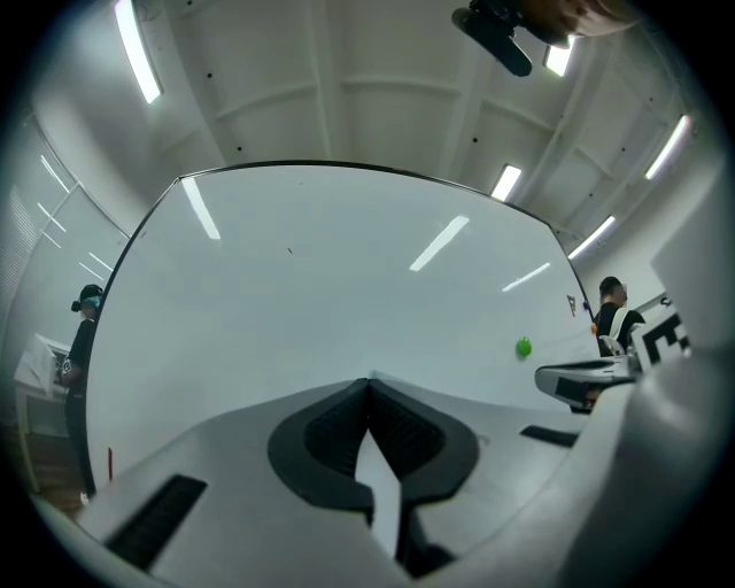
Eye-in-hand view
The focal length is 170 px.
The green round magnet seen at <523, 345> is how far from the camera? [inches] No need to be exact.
Roughly 8 inches from the viewpoint.
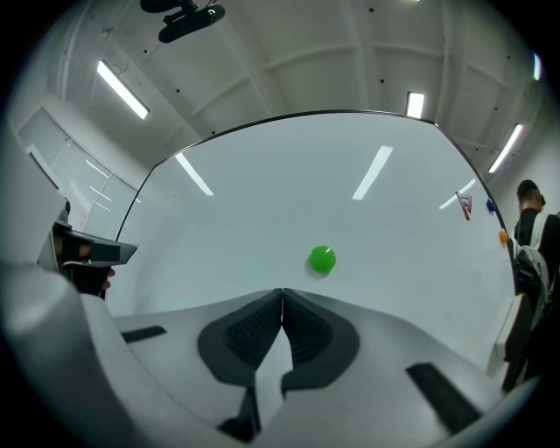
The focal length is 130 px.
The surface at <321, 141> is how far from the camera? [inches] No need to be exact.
Roughly 10 inches from the viewpoint.
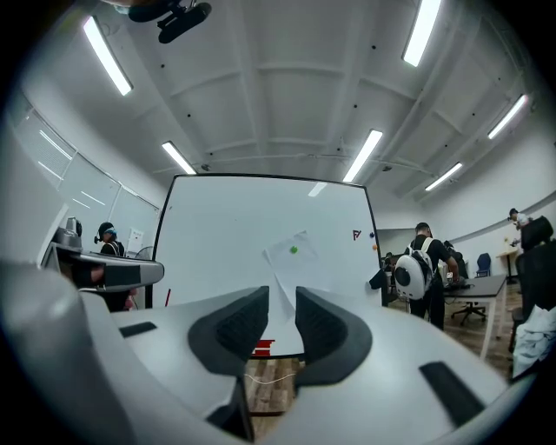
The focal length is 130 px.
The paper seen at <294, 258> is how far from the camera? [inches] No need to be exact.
Roughly 23 inches from the viewpoint.
